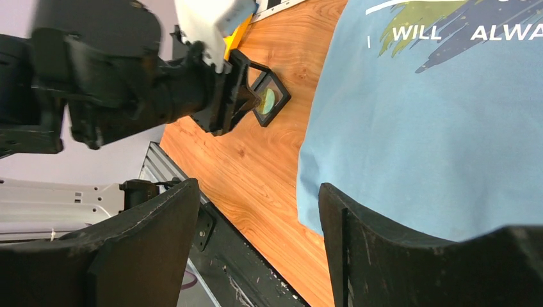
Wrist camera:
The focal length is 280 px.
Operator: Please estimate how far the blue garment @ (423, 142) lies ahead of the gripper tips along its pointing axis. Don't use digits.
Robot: Eight centimetres.
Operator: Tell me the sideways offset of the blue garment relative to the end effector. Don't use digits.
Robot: Right: fourteen centimetres.
